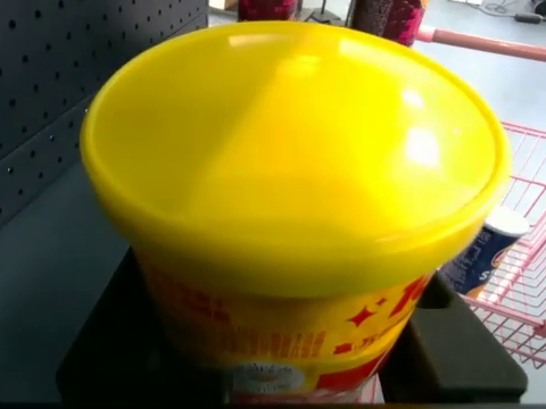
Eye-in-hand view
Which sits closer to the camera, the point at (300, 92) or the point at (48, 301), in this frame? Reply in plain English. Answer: From the camera's viewpoint, the closer of the point at (300, 92) and the point at (48, 301) is the point at (300, 92).
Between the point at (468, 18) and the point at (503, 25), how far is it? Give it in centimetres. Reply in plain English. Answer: Measured point to point, the point at (503, 25) and the point at (468, 18) are 36.4 cm apart.
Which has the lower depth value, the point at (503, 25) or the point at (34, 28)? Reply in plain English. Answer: Of the point at (34, 28) and the point at (503, 25), the one nearer the lens is the point at (34, 28).
